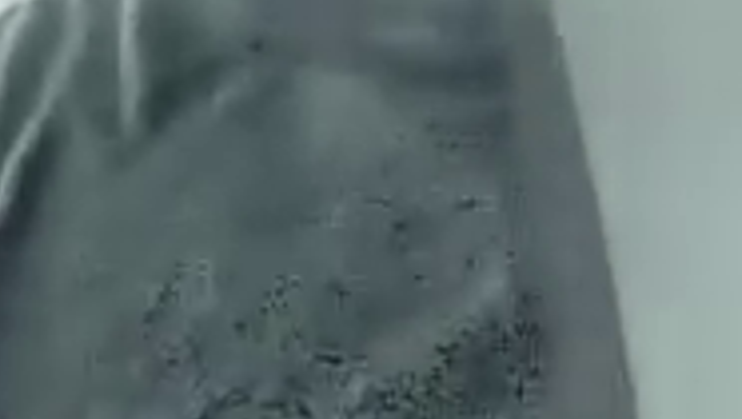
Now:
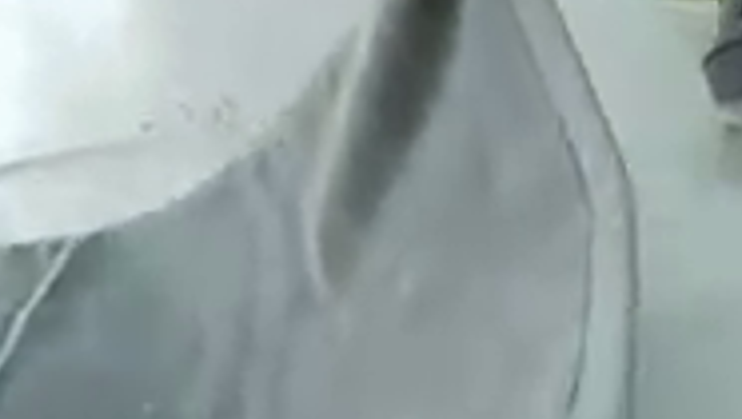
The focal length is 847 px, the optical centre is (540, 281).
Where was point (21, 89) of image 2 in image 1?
out of view
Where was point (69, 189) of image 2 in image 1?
out of view
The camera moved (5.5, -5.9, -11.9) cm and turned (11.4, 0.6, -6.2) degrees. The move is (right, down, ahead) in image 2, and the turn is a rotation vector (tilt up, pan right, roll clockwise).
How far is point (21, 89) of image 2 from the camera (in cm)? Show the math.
Same point in image 1: out of view, so can't triangulate
Depth by eye: about 69.2 cm
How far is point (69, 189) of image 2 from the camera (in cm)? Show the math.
Same point in image 1: out of view, so can't triangulate
Depth by eye: about 51.5 cm
